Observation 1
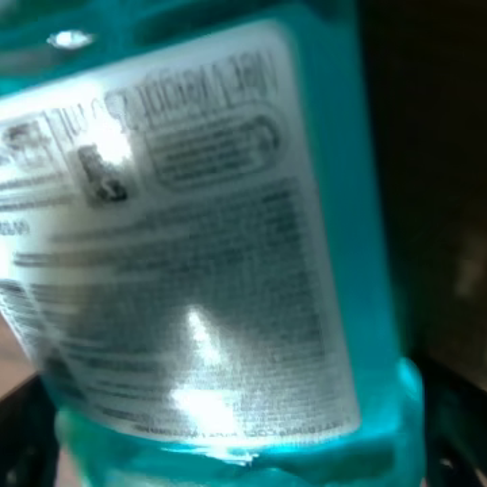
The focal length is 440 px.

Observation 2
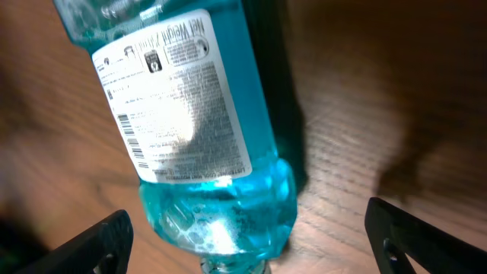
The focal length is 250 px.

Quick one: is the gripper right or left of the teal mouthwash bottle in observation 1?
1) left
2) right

2

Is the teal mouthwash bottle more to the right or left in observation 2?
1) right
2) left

2

